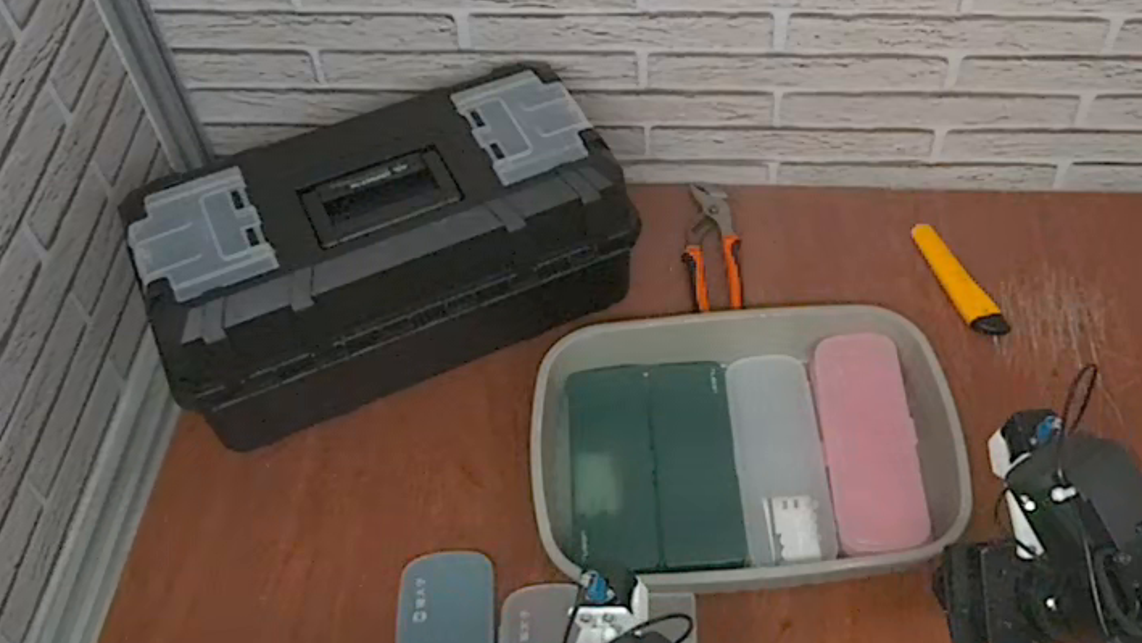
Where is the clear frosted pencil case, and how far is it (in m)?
(778, 489), 0.999 m
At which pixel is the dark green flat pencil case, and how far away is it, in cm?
(696, 493), 97.9 cm
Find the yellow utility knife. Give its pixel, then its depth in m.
(970, 300), 1.142 m
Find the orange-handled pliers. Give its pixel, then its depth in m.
(712, 226), 1.199 m
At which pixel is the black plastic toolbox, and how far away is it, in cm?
(302, 289), 93.0 cm
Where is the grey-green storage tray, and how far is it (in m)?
(667, 445), 1.010 m
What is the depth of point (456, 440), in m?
1.043
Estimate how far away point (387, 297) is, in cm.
95.6
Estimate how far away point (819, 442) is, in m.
1.018
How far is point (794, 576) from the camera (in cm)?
93.6
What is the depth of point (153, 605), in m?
0.945
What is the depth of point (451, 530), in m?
0.982
